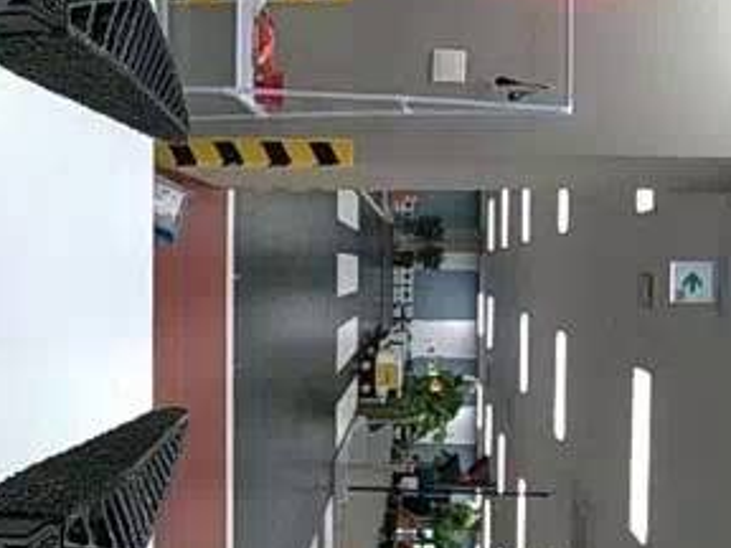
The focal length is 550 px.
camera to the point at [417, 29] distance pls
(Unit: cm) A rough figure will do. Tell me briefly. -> Close to 208 cm.
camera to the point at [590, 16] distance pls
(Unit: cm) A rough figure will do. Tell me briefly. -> Close to 200 cm.
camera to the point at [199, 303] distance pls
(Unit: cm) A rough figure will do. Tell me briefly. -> Close to 271 cm.
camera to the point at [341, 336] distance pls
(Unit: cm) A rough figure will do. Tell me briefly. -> Close to 715 cm.
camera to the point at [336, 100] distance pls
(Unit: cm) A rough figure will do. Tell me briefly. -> Close to 198 cm.
